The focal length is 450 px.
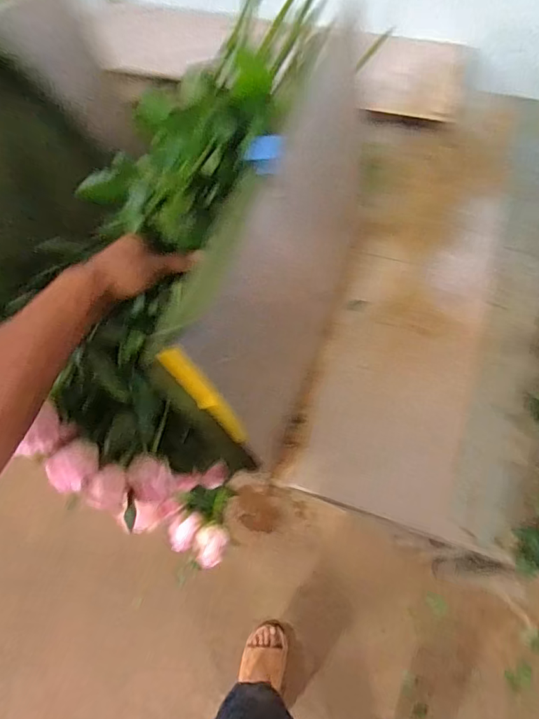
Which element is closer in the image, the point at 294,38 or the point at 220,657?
the point at 294,38

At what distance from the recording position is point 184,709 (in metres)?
1.169

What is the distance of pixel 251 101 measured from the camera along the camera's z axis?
532mm

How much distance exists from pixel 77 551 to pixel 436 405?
116.3 centimetres

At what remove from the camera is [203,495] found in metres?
0.597

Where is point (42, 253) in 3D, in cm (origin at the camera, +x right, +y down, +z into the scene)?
(-32.9, -15.5, 67.1)

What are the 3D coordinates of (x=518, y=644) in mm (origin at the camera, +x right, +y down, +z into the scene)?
(651, 743, 1162)

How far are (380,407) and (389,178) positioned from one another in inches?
17.22

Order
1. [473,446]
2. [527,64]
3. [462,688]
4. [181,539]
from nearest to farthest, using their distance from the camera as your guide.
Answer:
[181,539]
[473,446]
[462,688]
[527,64]

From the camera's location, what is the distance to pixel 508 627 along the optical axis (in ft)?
3.850

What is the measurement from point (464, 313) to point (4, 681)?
4.776 ft

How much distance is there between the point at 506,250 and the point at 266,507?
3.148ft

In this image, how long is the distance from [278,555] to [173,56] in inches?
53.98

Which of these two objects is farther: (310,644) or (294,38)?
(310,644)

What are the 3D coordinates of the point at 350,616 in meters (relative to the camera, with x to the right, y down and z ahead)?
(0.218, 0.682, 1.209)

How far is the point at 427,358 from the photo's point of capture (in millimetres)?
705

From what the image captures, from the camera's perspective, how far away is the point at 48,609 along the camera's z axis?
1.300 metres

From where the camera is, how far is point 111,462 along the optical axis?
0.458 m

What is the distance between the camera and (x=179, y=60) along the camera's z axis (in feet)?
3.658

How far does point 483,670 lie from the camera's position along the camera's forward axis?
3.770 ft

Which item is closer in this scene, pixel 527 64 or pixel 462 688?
pixel 462 688

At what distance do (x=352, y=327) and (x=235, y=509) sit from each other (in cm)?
79.7

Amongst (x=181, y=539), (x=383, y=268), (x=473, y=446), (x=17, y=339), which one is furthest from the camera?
(x=383, y=268)
